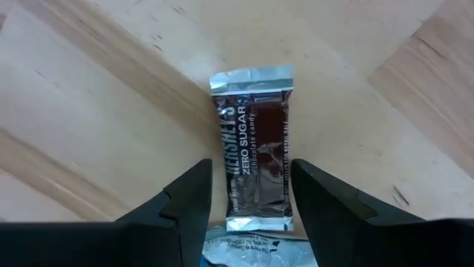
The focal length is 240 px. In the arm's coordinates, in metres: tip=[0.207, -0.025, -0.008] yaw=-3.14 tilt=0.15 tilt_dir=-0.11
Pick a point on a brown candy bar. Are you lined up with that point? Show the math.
Brown candy bar: pixel (252, 152)
Spot straight below the gripper: (259, 173)
Offset right in the image ≈ -0.003 m
Offset up in the image ≈ 0.013 m
Image right, in the arm's axes = (cos(yaw), sin(yaw)) = (cos(-3.14), sin(-3.14)) = (-1.000, -0.002)
Image up, in the arm's axes = (-sin(yaw), cos(yaw)) = (0.002, -1.000)
Move = offset right * image right + offset up * image up = -0.003 * (-1.000, -0.002) + 0.013 * (0.002, -1.000) = (0.003, -0.013) m
New position = tip + move = (0.207, -0.025) + (0.003, -0.013) = (0.210, -0.038) m
Length of the move = sqrt(0.003^2 + (-0.013)^2) = 0.013 m
Lined up (within 0.02 m)? 0.013 < 0.02, so yes
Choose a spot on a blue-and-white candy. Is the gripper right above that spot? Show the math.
Blue-and-white candy: pixel (248, 248)
Spot straight below the gripper: (259, 173)
Offset right in the image ≈ -0.003 m
Offset up in the image ≈ -0.036 m
Image right, in the arm's axes = (cos(yaw), sin(yaw)) = (cos(-3.14), sin(-3.14)) = (-1.000, -0.002)
Image up, in the arm's axes = (-sin(yaw), cos(yaw)) = (0.002, -1.000)
Move = offset right * image right + offset up * image up = -0.003 * (-1.000, -0.002) + (-0.036) * (0.002, -1.000) = (0.003, 0.036) m
New position = tip + move = (0.207, -0.025) + (0.003, 0.036) = (0.210, 0.011) m
Length of the move = sqrt(0.003^2 + 0.036^2) = 0.036 m
Lined up (within 0.02 m)? 0.036 >= 0.02, so no
